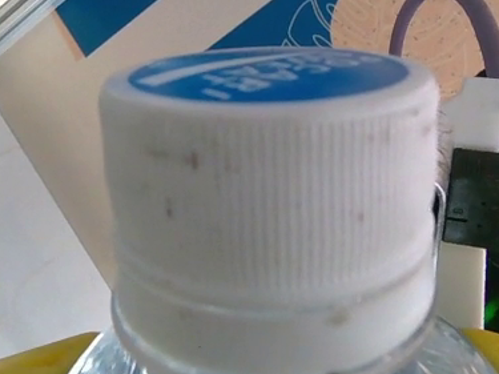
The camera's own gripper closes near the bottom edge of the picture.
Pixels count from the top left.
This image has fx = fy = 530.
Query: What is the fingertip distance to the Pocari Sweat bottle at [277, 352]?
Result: ~1.1 in
